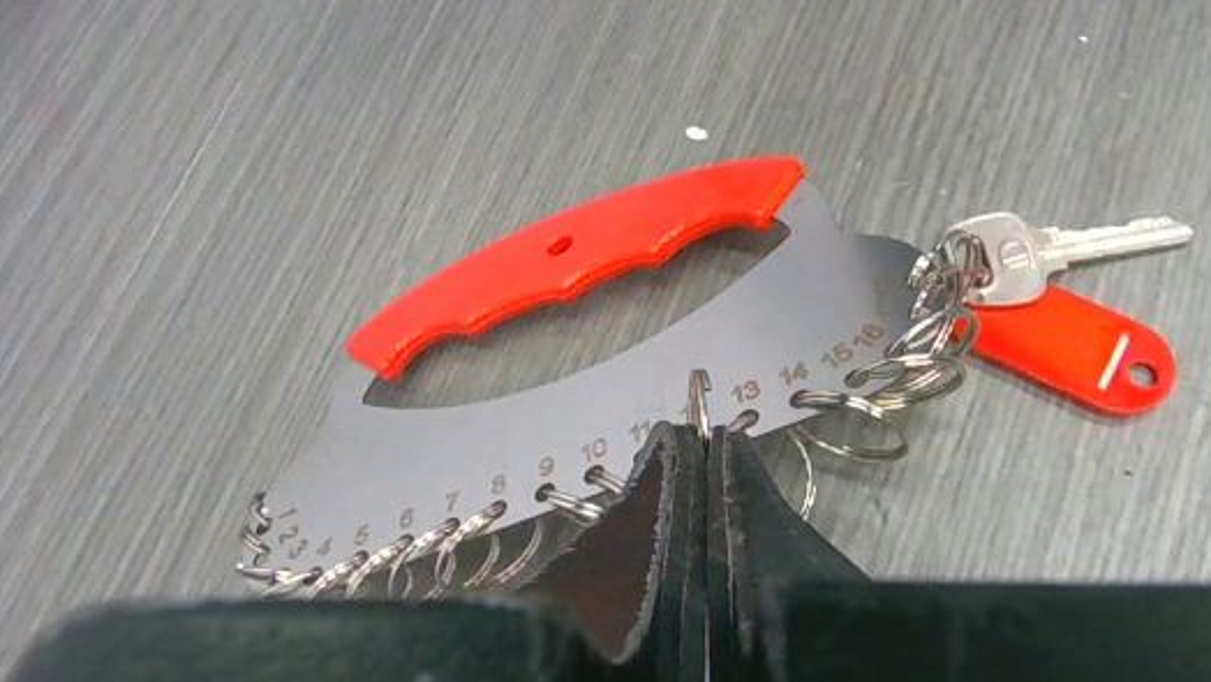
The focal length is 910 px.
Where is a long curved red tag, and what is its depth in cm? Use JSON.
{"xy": [581, 262], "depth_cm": 20.7}
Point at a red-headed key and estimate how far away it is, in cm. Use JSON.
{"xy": [1064, 345], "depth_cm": 18.3}
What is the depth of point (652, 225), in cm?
20.5
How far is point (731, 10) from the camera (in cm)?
23.8
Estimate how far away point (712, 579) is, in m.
0.087
